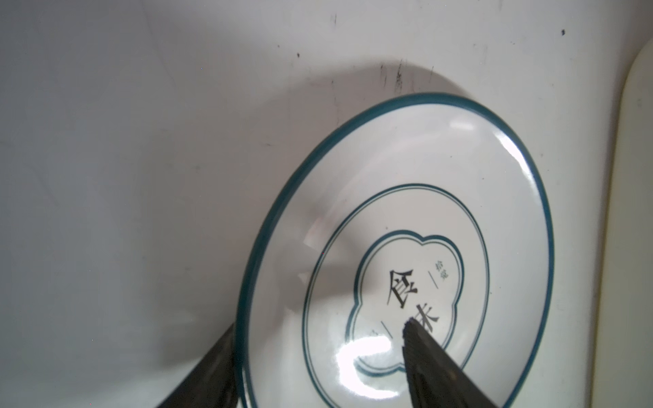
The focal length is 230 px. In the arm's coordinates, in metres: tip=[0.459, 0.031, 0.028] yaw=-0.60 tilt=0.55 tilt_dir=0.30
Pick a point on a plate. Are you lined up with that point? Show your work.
Plate: pixel (406, 227)
Where the gripper would land: (316, 321)
Gap right in the picture ≈ 0.048 m
Gap up in the picture ≈ 0.036 m
Picture right, in the arm's axes = (cos(yaw), sin(yaw)) = (cos(-0.60), sin(-0.60)) = (0.825, -0.565)
Picture up, in the arm's axes = (-sin(yaw), cos(yaw)) = (0.565, 0.825)
Move = gap right * picture right + gap up * picture up = 0.048 * (0.825, -0.565) + 0.036 * (0.565, 0.825) = (0.060, 0.003) m
Target = tip + move = (0.459, 0.031) + (0.060, 0.003) = (0.519, 0.034) m
Length of the move = sqrt(0.060^2 + 0.003^2) = 0.060 m
Lined up (within 0.02 m)? 0.060 >= 0.02, so no
